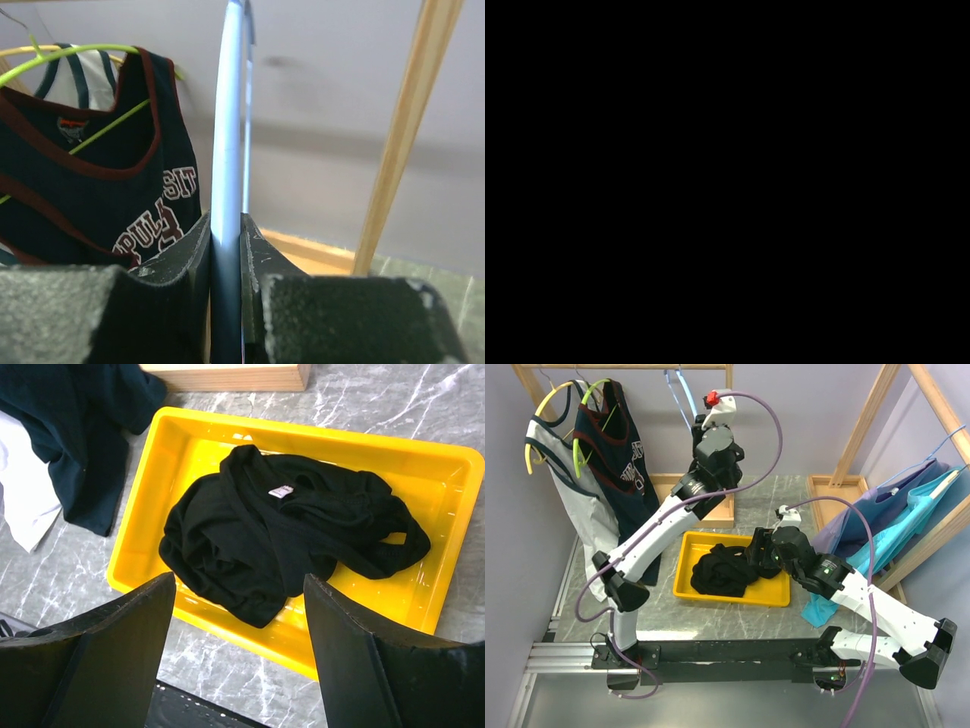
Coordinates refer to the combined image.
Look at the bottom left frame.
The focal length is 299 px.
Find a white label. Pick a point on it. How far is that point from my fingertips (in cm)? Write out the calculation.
Where the fingertips would meet: at (237, 581), depth ≈ 14.9 cm
White label: at (280, 491), depth ≈ 32.0 cm
Forward = object depth − fingertip depth = 32.0 − 14.9 = 17.1 cm
Right of the fingertips ≈ 4.0 cm
Down from the fingertips ≈ -7.5 cm
Straight-line distance = √(forward² + right² + down²) = √(17.1² + 4.0² + (-7.5)²) = 19.1 cm
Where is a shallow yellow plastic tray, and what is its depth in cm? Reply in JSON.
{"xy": [228, 423], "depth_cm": 35.0}
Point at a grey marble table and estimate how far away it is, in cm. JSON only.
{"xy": [378, 393], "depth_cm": 35.2}
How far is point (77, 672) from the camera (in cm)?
6.7
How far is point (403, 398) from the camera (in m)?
0.341
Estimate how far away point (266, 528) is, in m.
0.316
